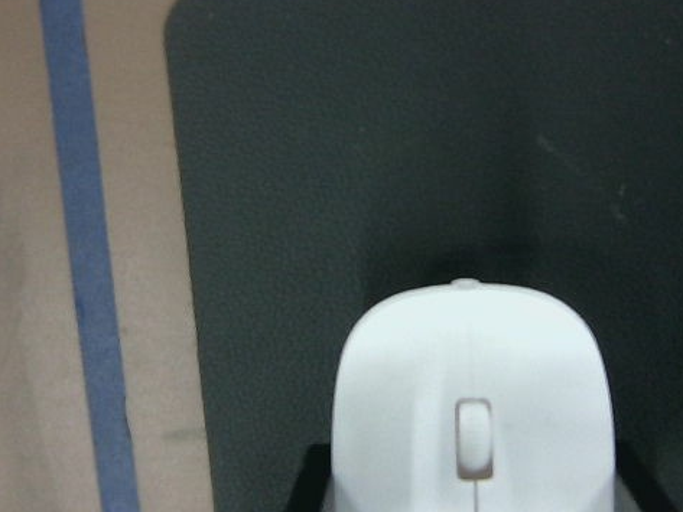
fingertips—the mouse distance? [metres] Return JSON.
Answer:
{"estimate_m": 0.033}
